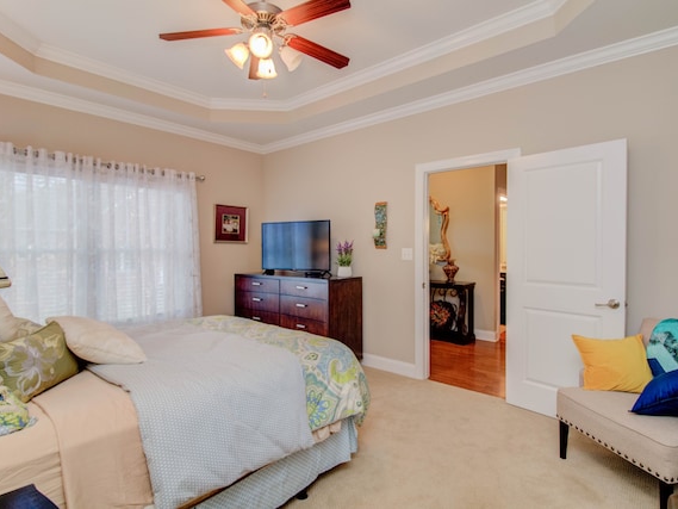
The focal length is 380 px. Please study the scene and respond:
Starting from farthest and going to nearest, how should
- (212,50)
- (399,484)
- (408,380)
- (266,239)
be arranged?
(266,239), (408,380), (212,50), (399,484)

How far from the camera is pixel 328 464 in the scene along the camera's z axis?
79.5 inches

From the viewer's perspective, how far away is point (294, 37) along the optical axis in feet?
7.34

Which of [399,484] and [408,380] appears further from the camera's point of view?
[408,380]

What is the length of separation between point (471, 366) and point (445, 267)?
154 centimetres

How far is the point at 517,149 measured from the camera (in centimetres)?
295

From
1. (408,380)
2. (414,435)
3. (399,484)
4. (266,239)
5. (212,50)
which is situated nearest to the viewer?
(399,484)

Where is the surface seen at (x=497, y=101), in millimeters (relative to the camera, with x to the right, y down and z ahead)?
(1312, -1258, 3054)

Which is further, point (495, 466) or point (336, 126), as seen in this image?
point (336, 126)

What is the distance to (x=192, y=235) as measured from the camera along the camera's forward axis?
167 inches

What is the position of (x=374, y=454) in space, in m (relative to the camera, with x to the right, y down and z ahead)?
(0.22, 1.22, 2.28)

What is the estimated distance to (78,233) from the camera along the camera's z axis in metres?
3.48

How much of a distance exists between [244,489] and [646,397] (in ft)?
6.46

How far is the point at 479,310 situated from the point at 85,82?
197 inches

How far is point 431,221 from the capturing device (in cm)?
553

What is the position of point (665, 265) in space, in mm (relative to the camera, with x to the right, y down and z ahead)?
(2120, 70, 2351)

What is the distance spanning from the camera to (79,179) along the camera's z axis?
349 centimetres

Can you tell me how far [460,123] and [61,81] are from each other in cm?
331

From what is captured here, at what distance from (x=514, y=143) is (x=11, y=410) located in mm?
3307

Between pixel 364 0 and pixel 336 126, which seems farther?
pixel 336 126

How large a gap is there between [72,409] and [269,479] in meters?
0.87

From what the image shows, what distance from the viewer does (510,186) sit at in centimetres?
292

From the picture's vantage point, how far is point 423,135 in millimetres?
3524
